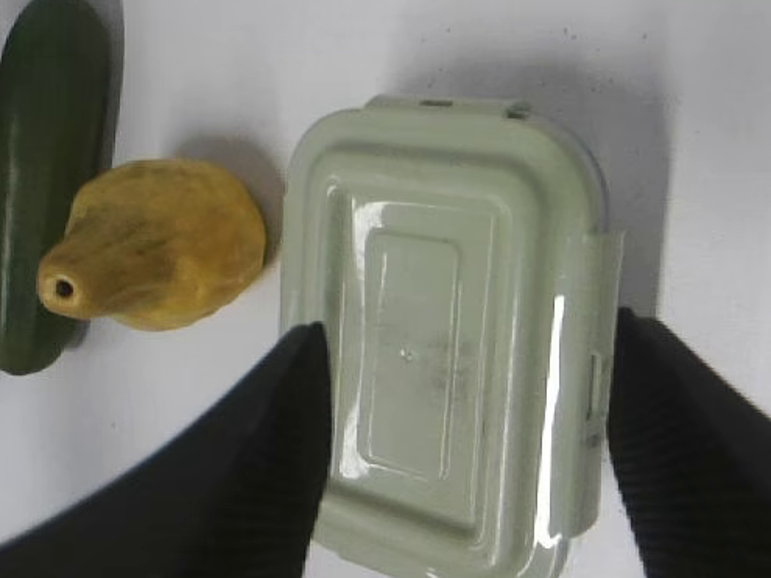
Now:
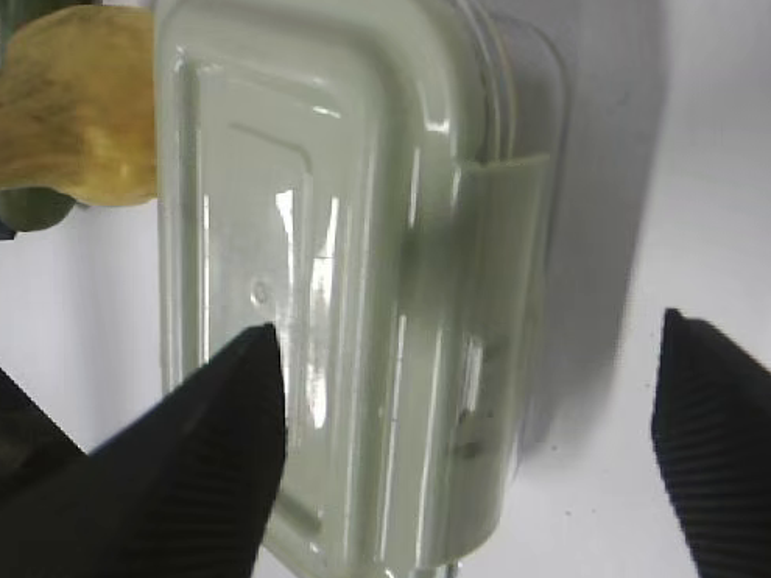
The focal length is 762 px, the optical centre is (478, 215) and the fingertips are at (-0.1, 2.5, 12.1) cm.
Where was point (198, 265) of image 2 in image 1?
[340, 343]
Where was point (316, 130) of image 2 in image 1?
[469, 227]
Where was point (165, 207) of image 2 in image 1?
[305, 304]
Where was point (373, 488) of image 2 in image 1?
[524, 482]
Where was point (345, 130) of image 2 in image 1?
[499, 224]
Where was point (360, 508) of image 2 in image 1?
[516, 502]
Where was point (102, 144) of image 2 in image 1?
[188, 270]
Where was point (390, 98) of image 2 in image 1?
[538, 199]
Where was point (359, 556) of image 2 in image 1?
[513, 543]
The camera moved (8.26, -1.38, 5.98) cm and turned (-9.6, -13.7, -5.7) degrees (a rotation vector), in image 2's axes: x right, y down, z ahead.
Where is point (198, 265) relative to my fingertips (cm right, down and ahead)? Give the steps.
Match in image 1: (340, 343)
Lens distortion: small
Without the rotation = (340, 343) rotated by (9.6, 13.7, 5.7) degrees = (519, 208)
Disparity in x = 519 - 198 = 321 px
Pixels from centre = 519 - 478 = 41 px
Depth = (focal length * move right - pixels from centre * move ahead) / disparity = (762 * 8.26 - 41 * 5.98) / 321 = (6294.12 - 245.18) / 321 = 6048.94 / 321 = 18.8 cm
Right of the camera = (x - centre x) * depth / focal length = (198 - 478) * 18.8 / 762 = -6.9 cm
Down from the camera = (y - centre y) * depth / focal length = (265 - 215) * 18.8 / 762 = 1.2 cm
Offset = (right, down, depth) - fingertips = (-6.9, 1.2, 18.8) - (-0.1, 2.5, 12.1) = (-6.8, -1.3, 6.7) cm
Between the fingers? no
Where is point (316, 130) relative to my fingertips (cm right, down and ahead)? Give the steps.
Match in image 1: (469, 227)
Lens distortion: small
Without the rotation = (469, 227) rotated by (9.6, 13.7, 5.7) degrees = (661, 105)
Disparity in x = 661 - 316 = 345 px
Pixels from centre = 661 - 478 = 183 px
Depth = (focal length * move right - pixels from centre * move ahead) / disparity = (762 * 8.26 - 183 * 5.98) / 345 = (6294.12 - 1094.34) / 345 = 5199.78 / 345 = 15.1 cm
Right of the camera = (x - centre x) * depth / focal length = (316 - 478) * 15.1 / 762 = -3.2 cm
Down from the camera = (y - centre y) * depth / focal length = (130 - 215) * 15.1 / 762 = -1.7 cm
Offset = (right, down, depth) - fingertips = (-3.2, -1.7, 15.1) - (-0.1, 2.5, 12.1) = (-3.1, -4.2, 3.0) cm
Between the fingers? no
